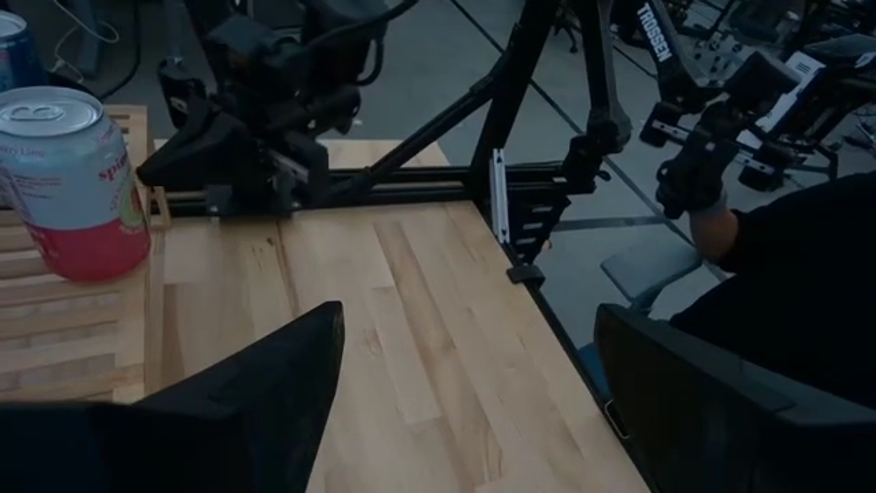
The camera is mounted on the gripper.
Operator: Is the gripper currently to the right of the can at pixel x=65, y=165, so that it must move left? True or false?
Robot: True.
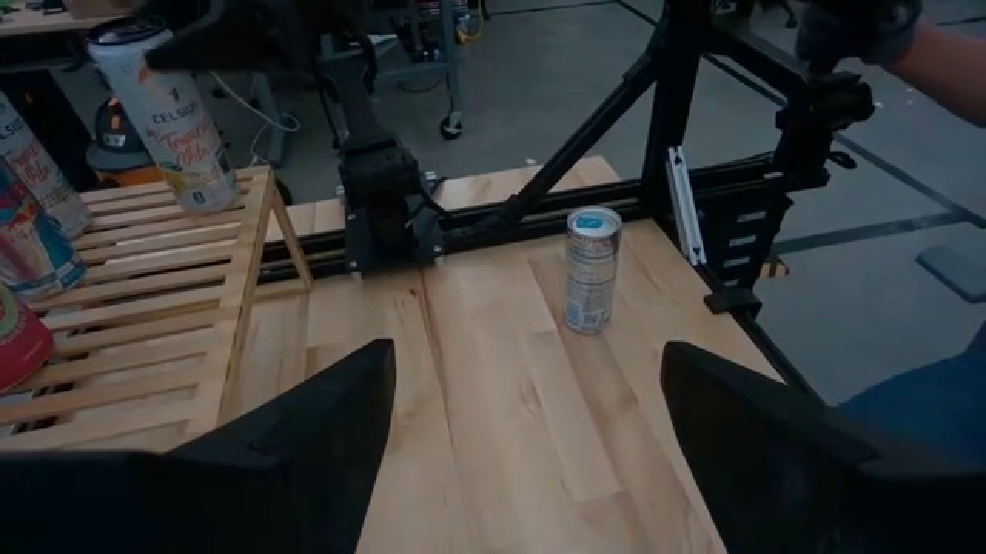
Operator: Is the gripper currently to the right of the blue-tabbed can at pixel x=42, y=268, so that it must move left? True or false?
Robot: True.
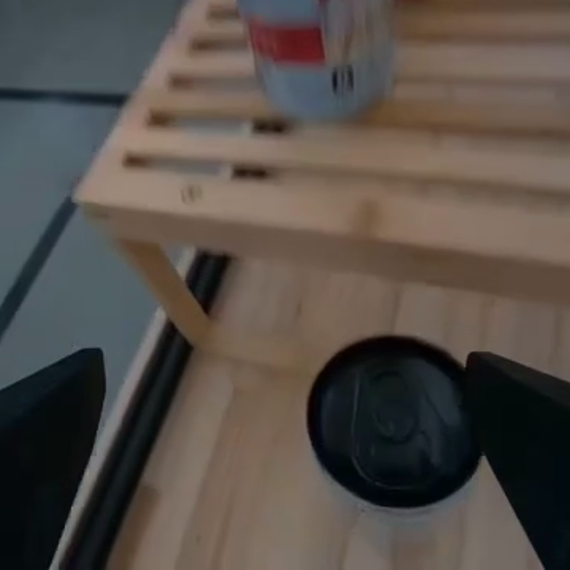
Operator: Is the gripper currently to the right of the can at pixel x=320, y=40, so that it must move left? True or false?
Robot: False.
